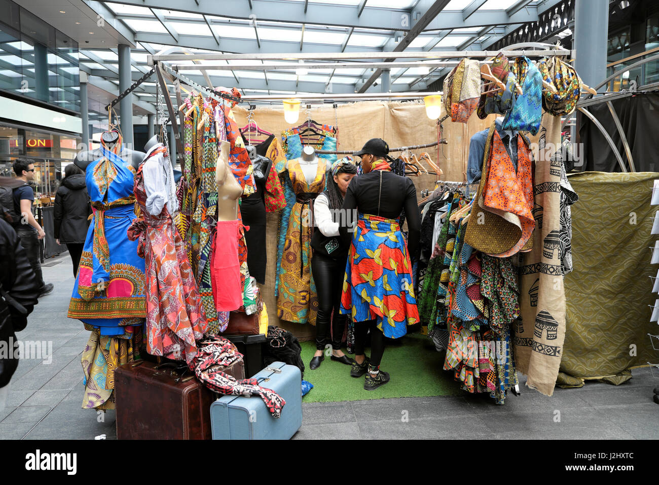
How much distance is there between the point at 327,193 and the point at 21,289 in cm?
230

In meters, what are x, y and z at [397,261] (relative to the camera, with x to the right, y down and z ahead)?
(0.50, 0.14, 3.22)

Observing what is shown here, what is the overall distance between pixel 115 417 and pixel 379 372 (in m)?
1.86

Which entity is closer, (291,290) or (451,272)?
(451,272)

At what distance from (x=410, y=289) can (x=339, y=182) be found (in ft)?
3.59

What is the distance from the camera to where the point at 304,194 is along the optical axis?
408 centimetres

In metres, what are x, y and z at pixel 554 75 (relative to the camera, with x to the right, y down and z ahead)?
(1.29, -0.96, 2.51)

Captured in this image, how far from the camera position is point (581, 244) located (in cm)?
336

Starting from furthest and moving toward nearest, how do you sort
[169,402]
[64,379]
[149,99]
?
1. [149,99]
2. [64,379]
3. [169,402]

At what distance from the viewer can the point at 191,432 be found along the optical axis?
227cm

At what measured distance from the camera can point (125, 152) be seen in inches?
109

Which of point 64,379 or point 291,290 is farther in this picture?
point 291,290

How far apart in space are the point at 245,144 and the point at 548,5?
21.7 feet

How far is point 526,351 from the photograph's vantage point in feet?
9.46

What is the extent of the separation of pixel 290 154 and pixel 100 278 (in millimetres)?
2205

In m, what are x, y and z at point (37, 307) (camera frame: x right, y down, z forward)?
(-3.75, 0.84, 5.60)

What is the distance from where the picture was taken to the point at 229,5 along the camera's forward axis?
749 cm

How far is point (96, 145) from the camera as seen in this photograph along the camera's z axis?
38.3 feet

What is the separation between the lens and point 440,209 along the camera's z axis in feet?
11.7

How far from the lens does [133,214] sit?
271 centimetres

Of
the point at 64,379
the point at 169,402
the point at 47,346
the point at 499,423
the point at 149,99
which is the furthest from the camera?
the point at 149,99

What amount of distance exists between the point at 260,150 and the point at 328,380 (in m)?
2.14

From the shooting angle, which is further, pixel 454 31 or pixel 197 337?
pixel 454 31
